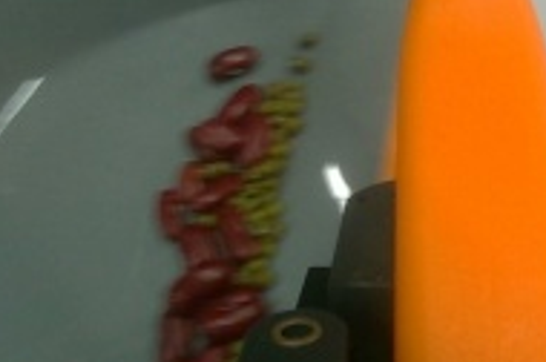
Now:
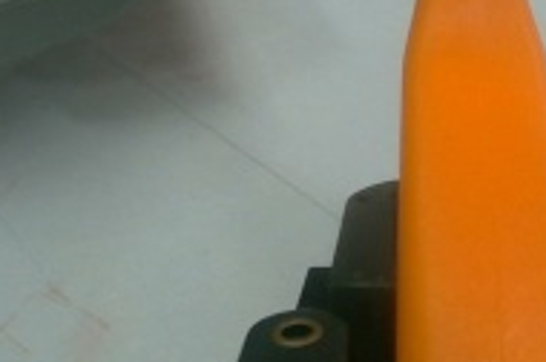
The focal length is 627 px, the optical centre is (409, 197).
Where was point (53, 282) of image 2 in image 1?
out of view
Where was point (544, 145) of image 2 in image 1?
moved
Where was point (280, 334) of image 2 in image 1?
on the gripper
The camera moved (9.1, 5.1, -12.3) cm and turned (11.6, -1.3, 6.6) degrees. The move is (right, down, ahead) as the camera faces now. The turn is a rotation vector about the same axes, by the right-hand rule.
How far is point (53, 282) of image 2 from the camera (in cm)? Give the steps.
Same point in image 1: out of view, so can't triangulate
Estimated depth ≈ 24.7 cm
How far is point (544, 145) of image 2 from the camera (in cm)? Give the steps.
Same point in image 1: it moved, so can't triangulate
Estimated depth ≈ 8.5 cm
